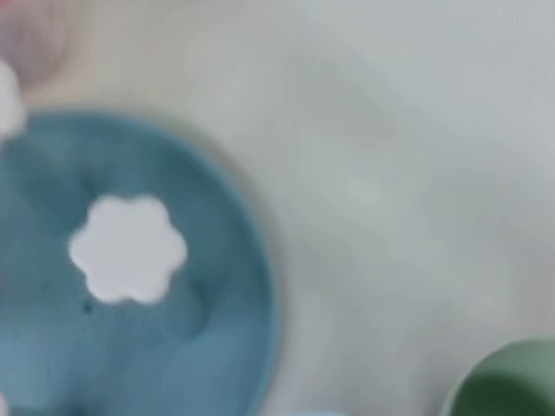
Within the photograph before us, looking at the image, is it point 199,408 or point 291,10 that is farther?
point 291,10

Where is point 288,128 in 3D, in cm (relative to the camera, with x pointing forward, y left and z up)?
(42.9, -0.6, 4.0)

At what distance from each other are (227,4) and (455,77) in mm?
126

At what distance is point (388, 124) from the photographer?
433 mm

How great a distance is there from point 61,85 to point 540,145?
24.5cm

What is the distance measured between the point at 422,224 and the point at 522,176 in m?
0.059

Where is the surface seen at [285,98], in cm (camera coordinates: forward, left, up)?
(43.3, -0.4, 5.7)

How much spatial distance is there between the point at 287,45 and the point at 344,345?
0.159 m

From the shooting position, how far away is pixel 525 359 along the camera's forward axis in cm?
34.5

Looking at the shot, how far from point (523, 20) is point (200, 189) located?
0.197 m

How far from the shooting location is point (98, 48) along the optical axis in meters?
0.434

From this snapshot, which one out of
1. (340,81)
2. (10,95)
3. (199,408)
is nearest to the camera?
(10,95)

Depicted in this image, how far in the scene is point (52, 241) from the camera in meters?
0.404

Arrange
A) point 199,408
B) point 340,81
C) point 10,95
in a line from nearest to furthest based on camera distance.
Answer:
point 10,95 → point 199,408 → point 340,81

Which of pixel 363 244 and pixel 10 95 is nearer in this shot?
pixel 10 95

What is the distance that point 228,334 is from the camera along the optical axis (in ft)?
1.295

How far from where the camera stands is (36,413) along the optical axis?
35.2 cm

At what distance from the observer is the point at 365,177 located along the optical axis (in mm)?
424

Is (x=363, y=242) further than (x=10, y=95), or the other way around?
(x=363, y=242)

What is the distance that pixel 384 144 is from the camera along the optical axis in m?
0.430

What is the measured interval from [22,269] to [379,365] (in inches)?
6.82

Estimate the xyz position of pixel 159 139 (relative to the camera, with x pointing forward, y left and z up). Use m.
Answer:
(0.419, 0.059, 0.034)

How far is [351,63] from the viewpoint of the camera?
44.1 cm
